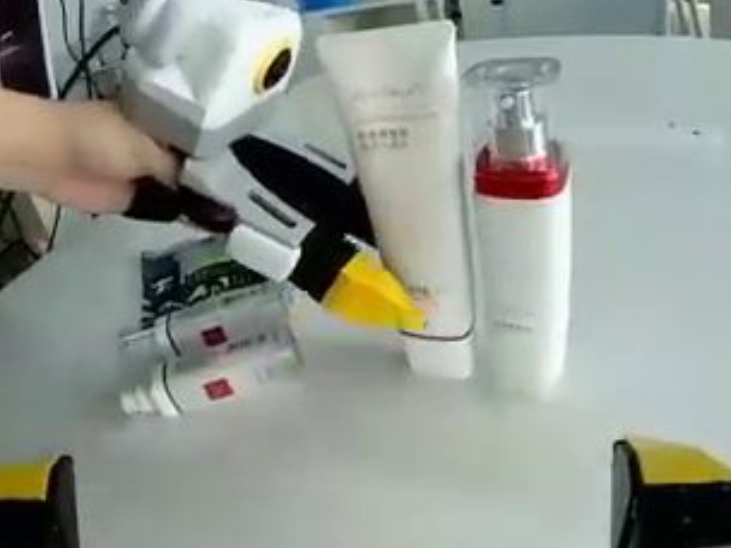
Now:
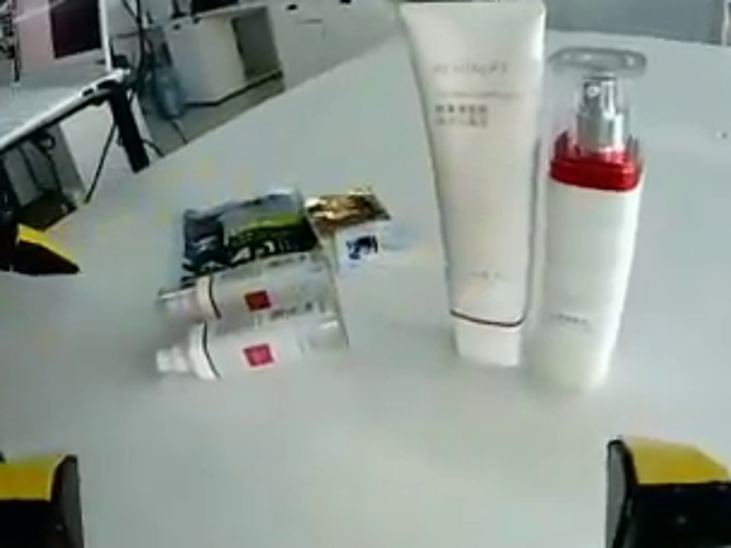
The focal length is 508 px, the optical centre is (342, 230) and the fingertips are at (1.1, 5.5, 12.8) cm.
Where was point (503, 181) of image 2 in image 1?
[432, 199]
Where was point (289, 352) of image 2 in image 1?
[248, 383]
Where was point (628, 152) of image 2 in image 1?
[550, 158]
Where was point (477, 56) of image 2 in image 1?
[394, 81]
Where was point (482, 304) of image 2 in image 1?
[427, 320]
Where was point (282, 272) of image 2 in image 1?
[236, 306]
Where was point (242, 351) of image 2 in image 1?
[202, 387]
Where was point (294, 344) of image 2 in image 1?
[252, 376]
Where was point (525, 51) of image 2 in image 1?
[438, 71]
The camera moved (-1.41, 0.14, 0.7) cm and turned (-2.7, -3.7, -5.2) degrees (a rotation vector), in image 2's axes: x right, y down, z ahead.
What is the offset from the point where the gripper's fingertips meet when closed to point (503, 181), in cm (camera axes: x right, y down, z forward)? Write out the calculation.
Same point in image 1: (432, 199)
Lens distortion: too large to triangulate
Estimated depth ≈ 20.7 cm
Right of the camera ≈ 6.8 cm
Down from the camera ≈ -2.1 cm
From the fingertips = (right, down, depth) - fingertips = (6.8, -2.1, 20.7) - (1.1, 5.5, 12.8) = (5.7, -7.6, 7.9) cm
Would closing now pinch that exact spot? no
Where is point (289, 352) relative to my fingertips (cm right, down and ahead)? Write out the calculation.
Same point in image 1: (248, 383)
Lens distortion: too large to triangulate
Estimated depth ≈ 28.7 cm
Right of the camera ≈ -3.1 cm
Down from the camera ≈ 7.0 cm
From the fingertips = (right, down, depth) - fingertips = (-3.1, 7.0, 28.7) - (1.1, 5.5, 12.8) = (-4.2, 1.5, 15.9) cm
Would closing now pinch that exact spot? no
